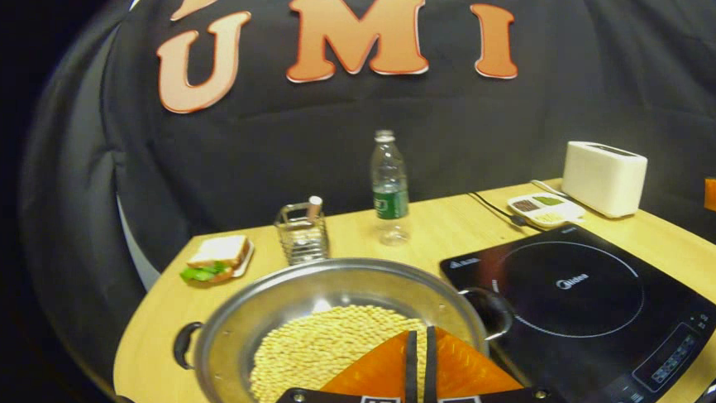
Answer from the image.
Q: Measure the white toaster at (605,178) to the wooden table at (446,227), straight line.
A: 39.0 centimetres.
Q: For this photo, is the black induction cooktop at (586,306) or the white toaster at (605,178) closer to the camera?
A: The black induction cooktop.
Q: distance from camera to the steel pot at (280,306)?
A: 28.6 centimetres.
Q: Please determine whether the surface at (274,139) is closer to the camera than the divided dish at (545,208). Write 1 for yes and 0 for no.
A: 0
Q: Which would the camera see as farther away: the surface at (453,171) or the plate at (244,265)?
A: The surface at (453,171).
